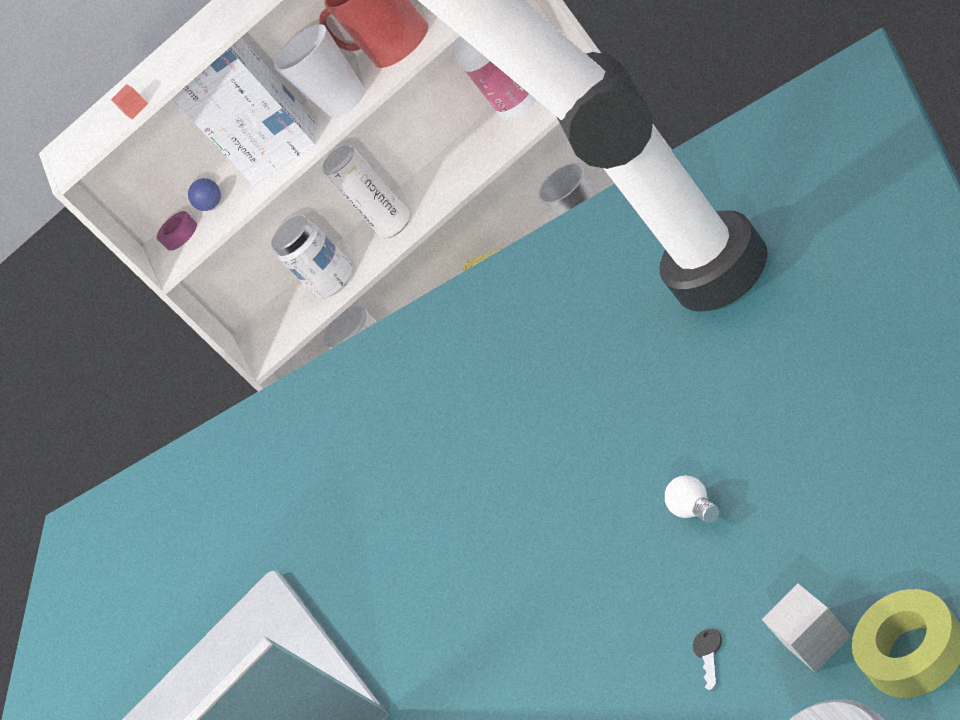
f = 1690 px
- Under 25 inches from the camera, pixel (x=291, y=717)? Yes or no?
- no
- Find the distance between the key near (x=708, y=653) and the camera.
- 42.7 inches
- Of the cube near (x=806, y=627) and pixel (x=605, y=199), which lies nearer to the camera?
- the cube near (x=806, y=627)
- Which is more close to camera, pixel (x=162, y=229) or the bulb near (x=690, y=499)?
- the bulb near (x=690, y=499)
- Is the camera closer to pixel (x=787, y=516) than to pixel (x=281, y=632)? Yes or no?
- yes
- Is pixel (x=440, y=246) nearer than 200 inches to the camera or not? Yes or no?
- yes
